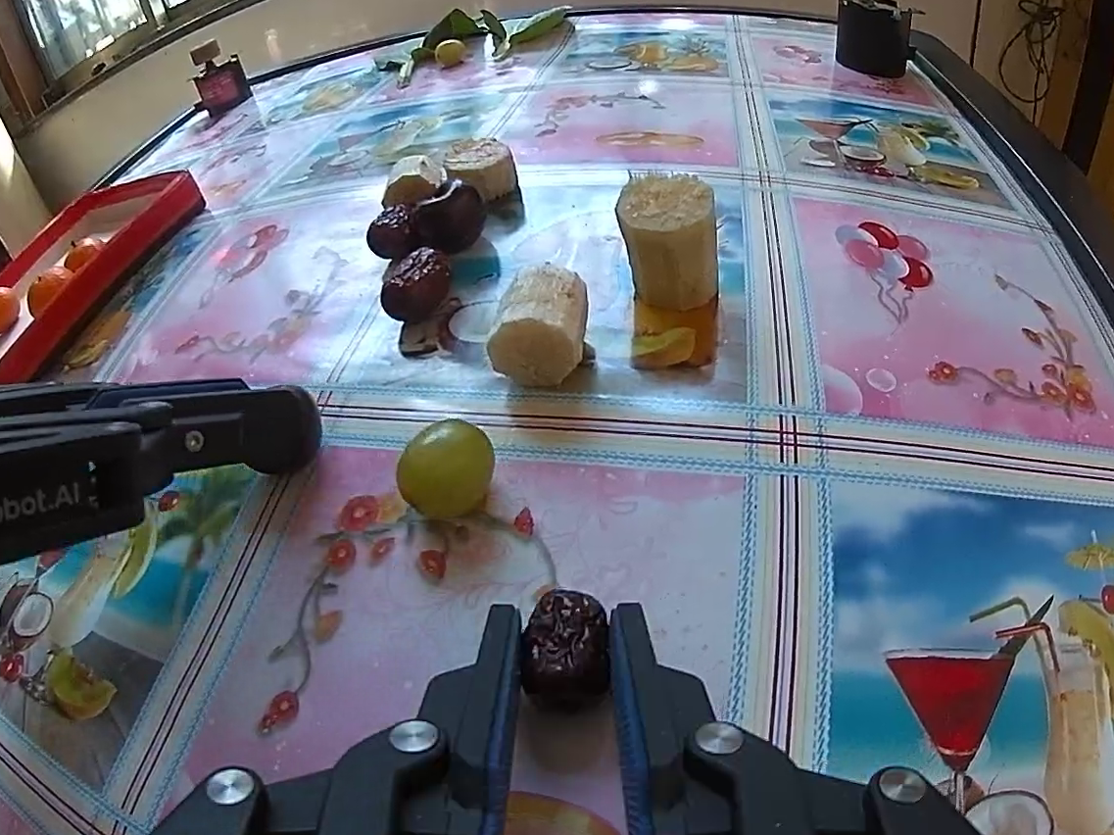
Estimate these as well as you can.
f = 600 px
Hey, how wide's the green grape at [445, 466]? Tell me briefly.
The green grape at [445, 466]: about 0.9 inches.
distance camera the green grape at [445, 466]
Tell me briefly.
I'd say 5.4 inches.
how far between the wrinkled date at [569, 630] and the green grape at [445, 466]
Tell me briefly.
My estimate is 1.9 inches.
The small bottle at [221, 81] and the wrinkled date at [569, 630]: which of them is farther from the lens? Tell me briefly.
The small bottle is deeper.
